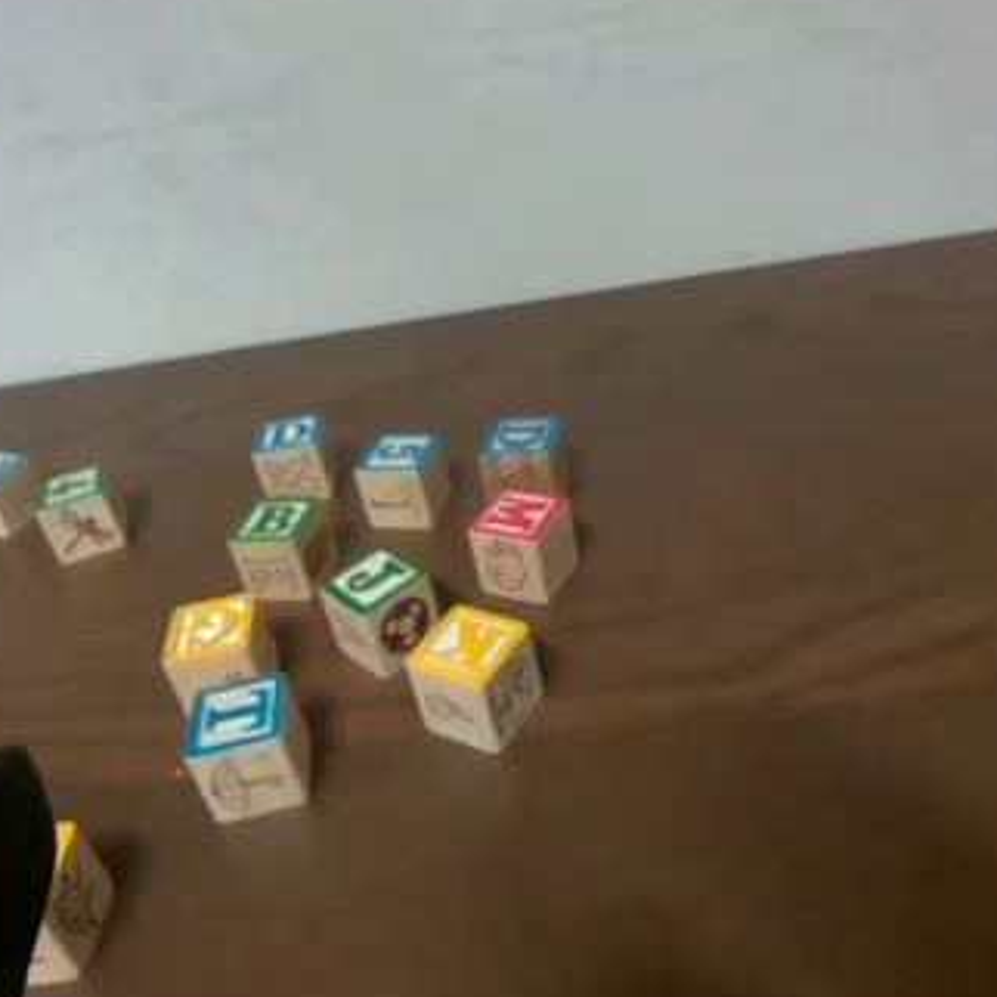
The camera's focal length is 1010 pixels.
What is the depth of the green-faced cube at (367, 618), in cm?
37.0
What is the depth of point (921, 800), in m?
0.278
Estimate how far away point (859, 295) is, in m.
0.555
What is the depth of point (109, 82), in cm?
55.4
